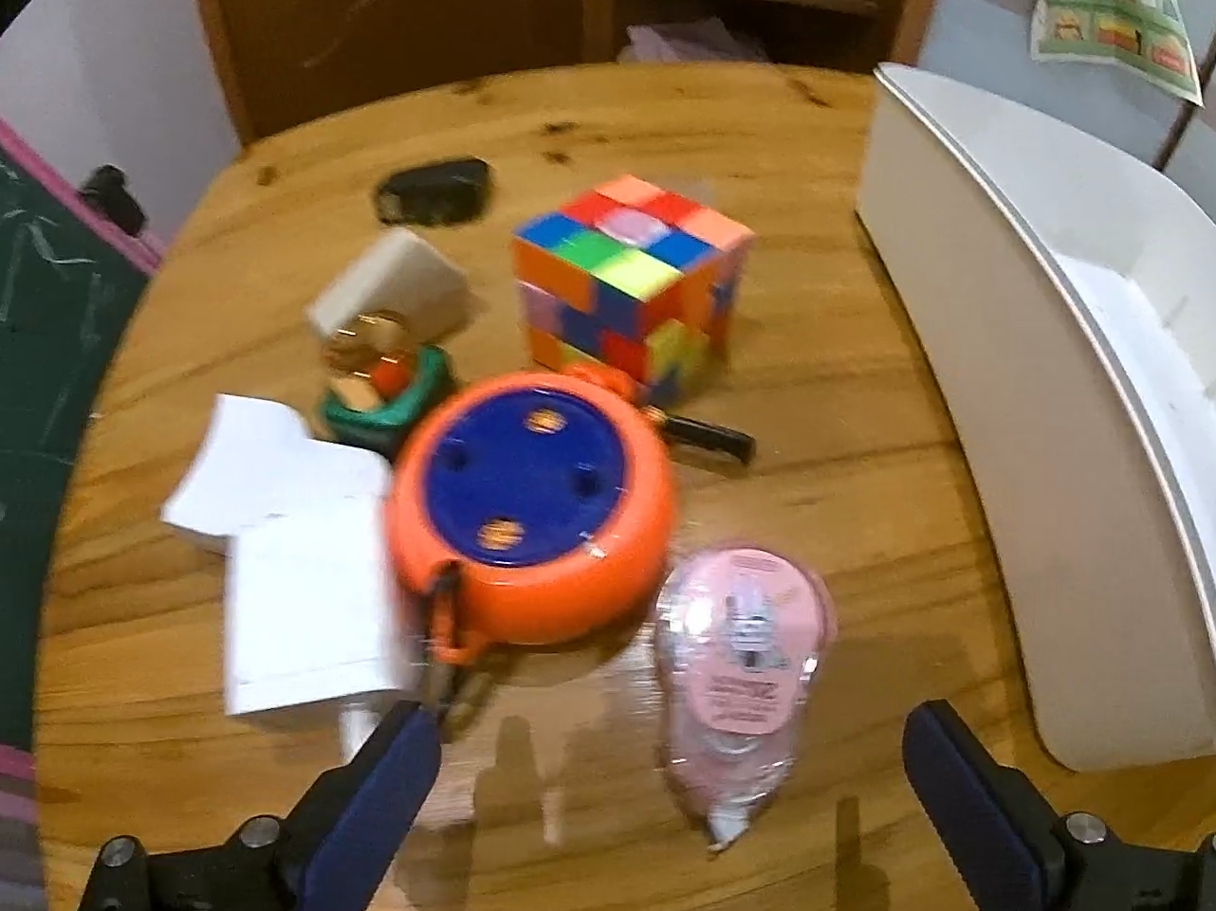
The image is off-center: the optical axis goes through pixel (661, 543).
### If the camera's axes are x right, y up, z forward, what are the coordinates of the pink correction tape dispenser relative to the camera, in cm?
(1.9, -2.0, 15.0)

